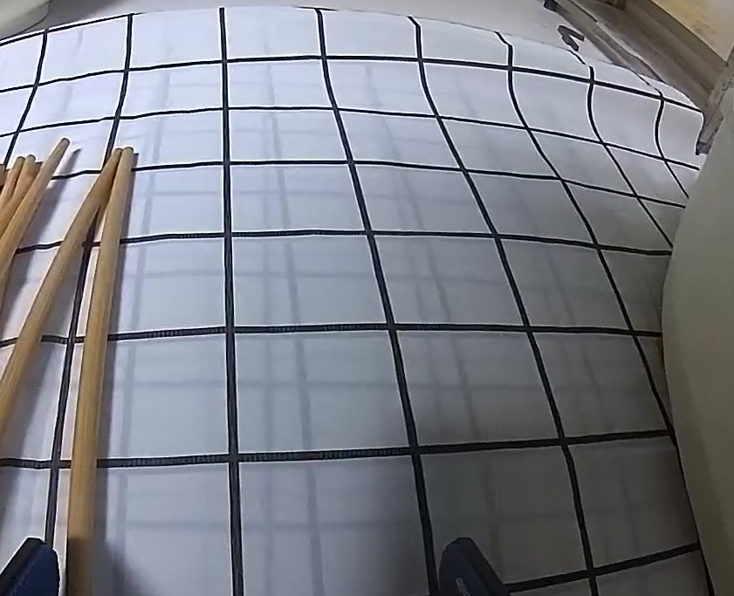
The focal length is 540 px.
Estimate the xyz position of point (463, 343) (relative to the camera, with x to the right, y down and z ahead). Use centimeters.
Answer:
(2.9, 1.3, 16.3)

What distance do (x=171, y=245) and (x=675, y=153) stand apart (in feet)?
0.937

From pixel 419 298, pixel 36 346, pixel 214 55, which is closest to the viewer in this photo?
pixel 36 346

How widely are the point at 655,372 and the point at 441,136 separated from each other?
0.428 feet

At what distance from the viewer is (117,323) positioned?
14.6cm

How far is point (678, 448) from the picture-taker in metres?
0.151

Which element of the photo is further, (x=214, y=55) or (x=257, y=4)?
(x=257, y=4)

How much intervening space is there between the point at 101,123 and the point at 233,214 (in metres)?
0.087

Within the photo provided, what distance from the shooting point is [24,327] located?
0.135m

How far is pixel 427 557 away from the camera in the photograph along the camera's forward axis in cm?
12.1

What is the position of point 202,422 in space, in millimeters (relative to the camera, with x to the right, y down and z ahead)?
(-42, 32, 131)

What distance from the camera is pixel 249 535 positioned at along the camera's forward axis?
0.378 ft

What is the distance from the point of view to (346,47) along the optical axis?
24.9cm

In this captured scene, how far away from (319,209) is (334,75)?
0.317 feet

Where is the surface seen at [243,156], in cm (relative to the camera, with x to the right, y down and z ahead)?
(-4.5, -5.6, 20.1)

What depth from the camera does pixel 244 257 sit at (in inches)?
6.65

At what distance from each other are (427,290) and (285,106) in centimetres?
11.1

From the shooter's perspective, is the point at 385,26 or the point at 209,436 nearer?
the point at 209,436

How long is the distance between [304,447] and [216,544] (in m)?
0.034

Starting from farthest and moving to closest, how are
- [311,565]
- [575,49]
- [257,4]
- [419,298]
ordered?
[575,49] > [257,4] > [419,298] > [311,565]

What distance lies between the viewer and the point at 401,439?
0.457 feet

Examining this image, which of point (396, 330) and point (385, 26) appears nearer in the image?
point (396, 330)

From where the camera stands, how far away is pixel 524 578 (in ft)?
0.397
